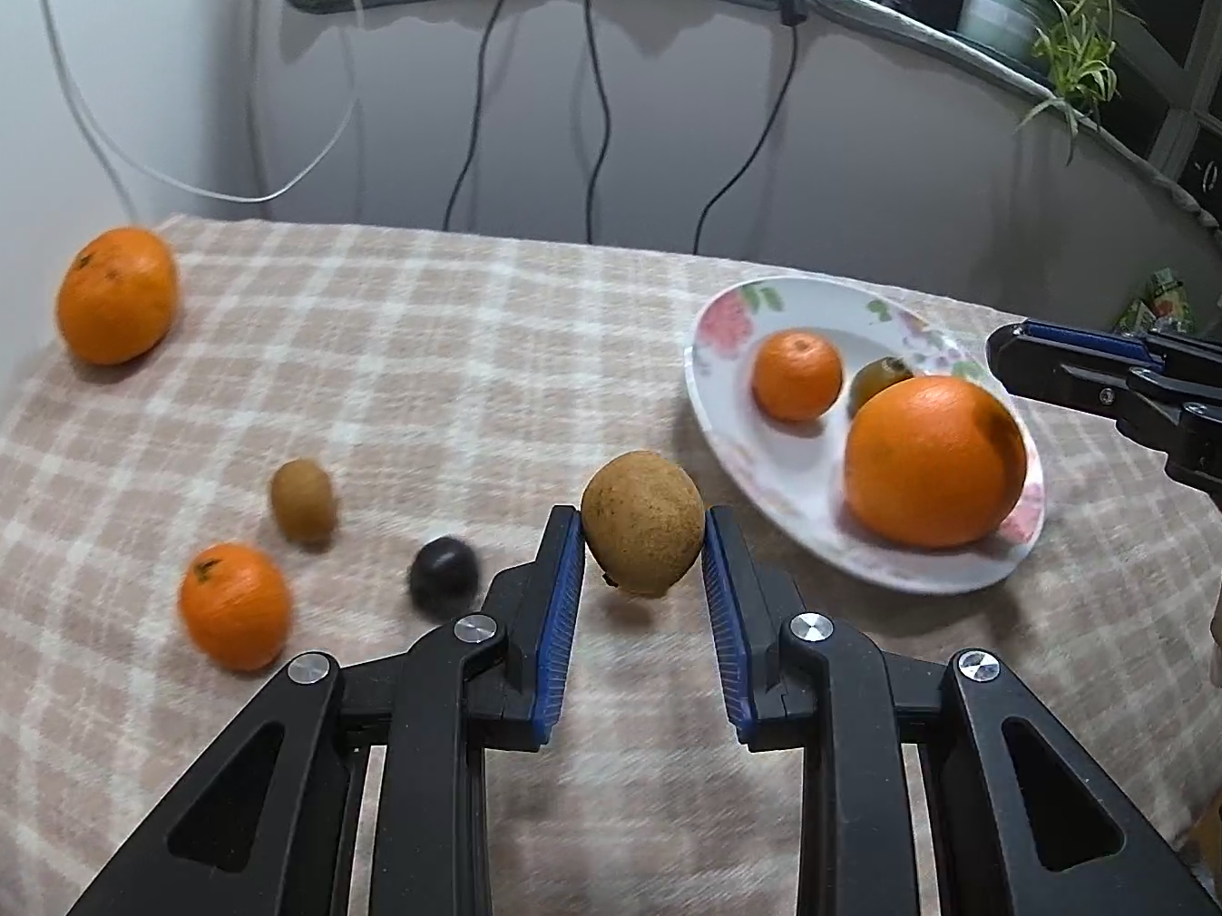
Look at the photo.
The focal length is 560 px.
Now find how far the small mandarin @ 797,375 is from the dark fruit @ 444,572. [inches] 5.9 in.
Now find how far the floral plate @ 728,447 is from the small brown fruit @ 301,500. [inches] 5.5 in.
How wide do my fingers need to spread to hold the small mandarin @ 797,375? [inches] 1.5 in.
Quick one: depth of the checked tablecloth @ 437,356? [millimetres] 228 mm.
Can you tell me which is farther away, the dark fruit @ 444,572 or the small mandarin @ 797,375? The small mandarin.
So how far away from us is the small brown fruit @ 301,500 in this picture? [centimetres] 14.8 cm.
